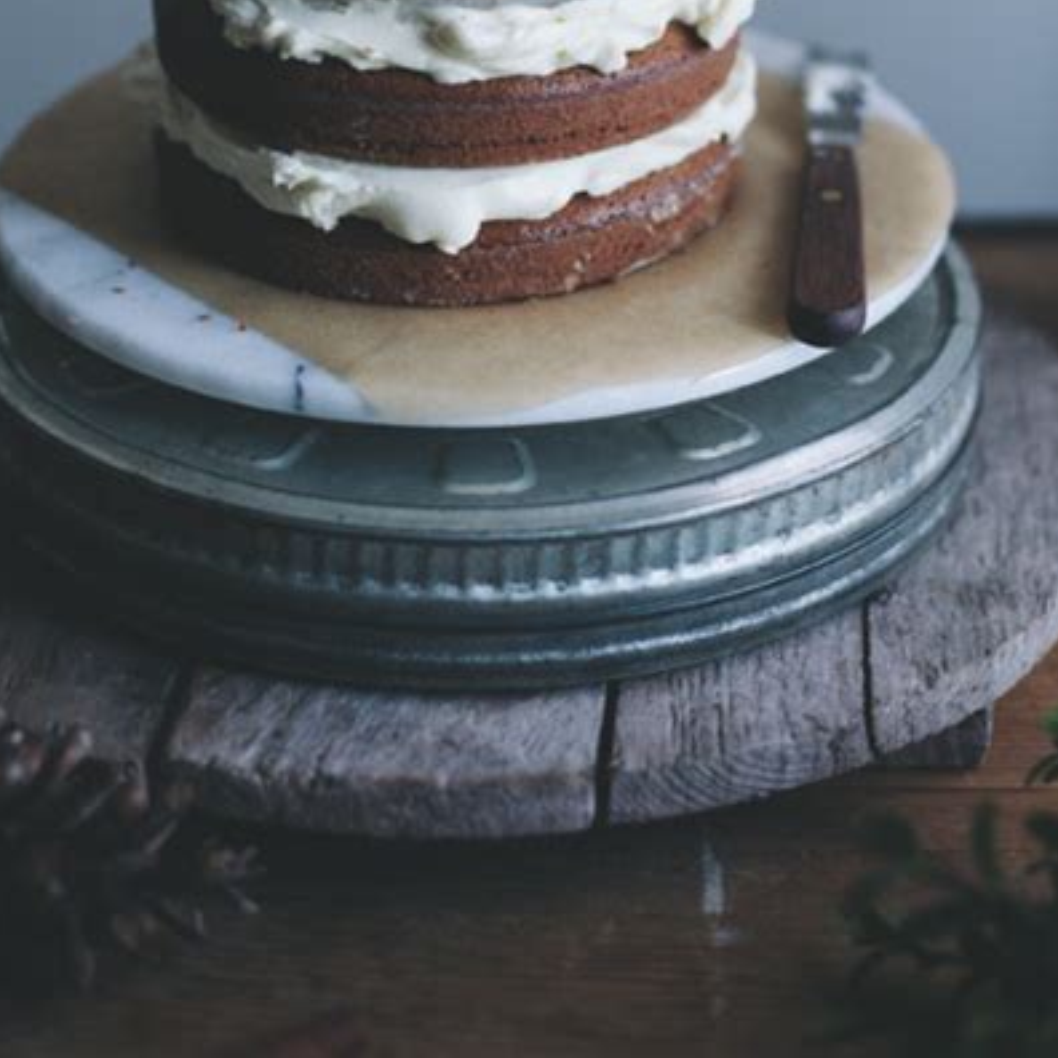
estimated 3D distance, the offset spatula at (829,204) to the brown parchment paper at (506,337): 114 mm
the white marble slab at (265,364) end-to-end length: 230 mm
